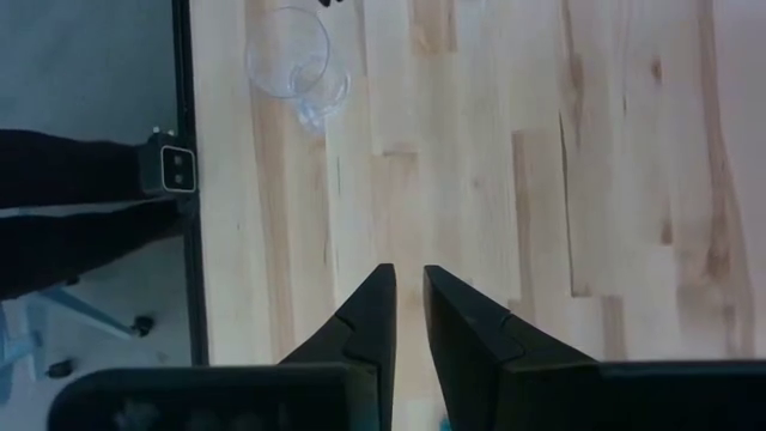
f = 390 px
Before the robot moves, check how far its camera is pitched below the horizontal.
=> 82°
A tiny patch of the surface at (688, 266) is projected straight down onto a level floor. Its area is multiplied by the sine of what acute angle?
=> 90°
